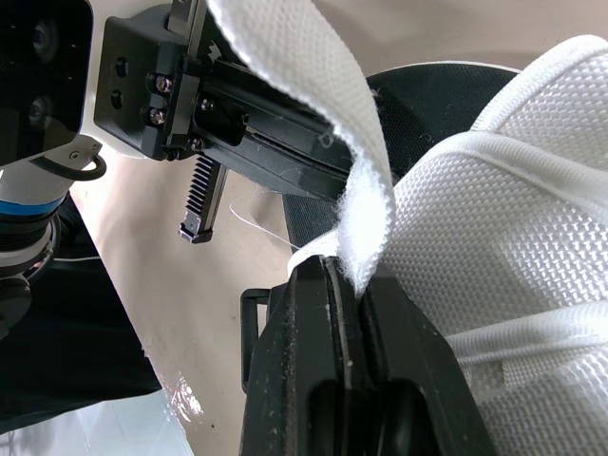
**Which is the more distant of pixel <409, 208> and pixel <587, 426>?**
Pixel <409, 208>.

**which is deeper pixel <68, 47> or pixel <583, 270>**
Pixel <68, 47>.

**How much further from the camera does pixel <149, 130> appear to be than pixel <517, 247> (cm)?**
Around 3.0 cm.

